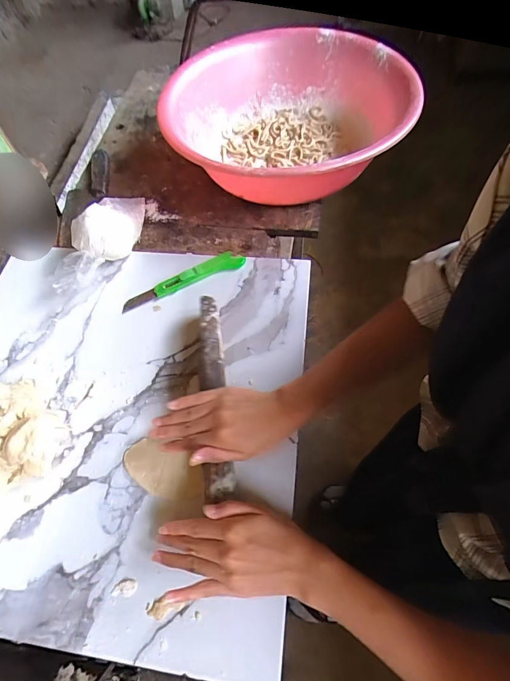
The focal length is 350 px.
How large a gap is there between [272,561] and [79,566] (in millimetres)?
214

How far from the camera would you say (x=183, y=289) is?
1.708ft

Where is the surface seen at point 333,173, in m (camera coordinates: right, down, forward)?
(0.113, -0.239, 0.502)

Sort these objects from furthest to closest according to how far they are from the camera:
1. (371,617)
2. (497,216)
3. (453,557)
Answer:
(453,557) → (371,617) → (497,216)

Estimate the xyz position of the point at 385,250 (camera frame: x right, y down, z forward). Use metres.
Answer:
(0.668, -0.460, 1.801)

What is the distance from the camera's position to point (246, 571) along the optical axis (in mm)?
311

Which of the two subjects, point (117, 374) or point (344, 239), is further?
point (344, 239)

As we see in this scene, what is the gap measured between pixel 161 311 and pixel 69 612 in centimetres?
35.9

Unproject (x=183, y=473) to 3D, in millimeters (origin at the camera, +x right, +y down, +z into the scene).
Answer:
(-81, 152, 402)

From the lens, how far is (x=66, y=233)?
60.4 centimetres

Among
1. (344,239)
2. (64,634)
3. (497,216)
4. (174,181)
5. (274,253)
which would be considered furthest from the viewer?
(344,239)

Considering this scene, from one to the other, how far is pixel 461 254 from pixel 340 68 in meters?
0.605

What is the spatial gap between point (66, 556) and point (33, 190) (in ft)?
2.864

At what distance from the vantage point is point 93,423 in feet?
1.452

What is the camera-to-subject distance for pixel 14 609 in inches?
14.15

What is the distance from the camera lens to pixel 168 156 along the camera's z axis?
70.5cm

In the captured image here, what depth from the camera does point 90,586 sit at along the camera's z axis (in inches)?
14.29

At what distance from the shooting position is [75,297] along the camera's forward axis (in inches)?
20.86

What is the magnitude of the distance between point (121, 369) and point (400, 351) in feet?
1.160

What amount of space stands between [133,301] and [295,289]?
0.786 ft

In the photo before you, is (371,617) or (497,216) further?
(371,617)

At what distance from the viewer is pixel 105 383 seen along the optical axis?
0.469 metres

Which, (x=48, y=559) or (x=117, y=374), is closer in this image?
(x=48, y=559)
